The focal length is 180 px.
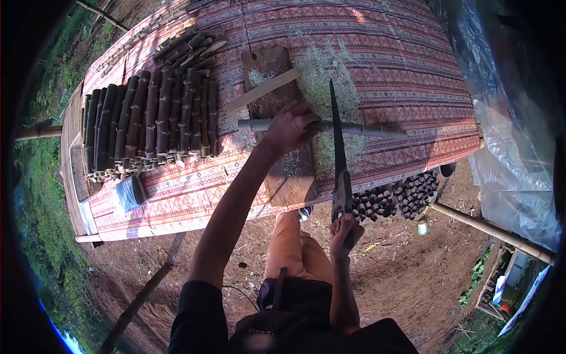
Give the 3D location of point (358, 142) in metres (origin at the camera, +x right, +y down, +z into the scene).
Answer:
(0.186, -0.098, 0.464)

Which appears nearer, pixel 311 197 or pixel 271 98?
pixel 271 98

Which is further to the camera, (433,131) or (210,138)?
(433,131)

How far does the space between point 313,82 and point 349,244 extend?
0.403m

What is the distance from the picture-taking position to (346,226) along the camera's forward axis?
329mm

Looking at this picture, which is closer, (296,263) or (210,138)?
(210,138)

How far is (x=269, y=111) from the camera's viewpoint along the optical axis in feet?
1.371

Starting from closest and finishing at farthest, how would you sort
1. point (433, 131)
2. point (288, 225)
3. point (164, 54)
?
point (164, 54) < point (433, 131) < point (288, 225)

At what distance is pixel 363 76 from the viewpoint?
0.431m

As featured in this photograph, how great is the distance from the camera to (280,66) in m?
0.399

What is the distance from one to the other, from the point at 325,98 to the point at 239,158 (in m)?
0.274

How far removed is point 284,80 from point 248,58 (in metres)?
0.120

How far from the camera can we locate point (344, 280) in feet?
1.172

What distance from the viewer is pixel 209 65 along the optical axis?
0.403m

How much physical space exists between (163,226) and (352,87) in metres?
0.718

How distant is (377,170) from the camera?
0.475 m

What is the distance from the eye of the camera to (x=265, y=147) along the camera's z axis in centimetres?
35.6

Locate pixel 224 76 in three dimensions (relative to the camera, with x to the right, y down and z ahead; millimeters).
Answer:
(-181, -279, 417)

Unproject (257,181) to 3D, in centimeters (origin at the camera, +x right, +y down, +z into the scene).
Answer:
(-6.2, 0.6, 34.0)

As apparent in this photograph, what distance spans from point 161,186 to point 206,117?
0.870 ft

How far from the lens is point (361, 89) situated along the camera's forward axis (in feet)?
1.435

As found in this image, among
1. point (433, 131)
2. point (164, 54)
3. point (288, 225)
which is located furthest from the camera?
point (288, 225)

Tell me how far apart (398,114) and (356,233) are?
15.02 inches
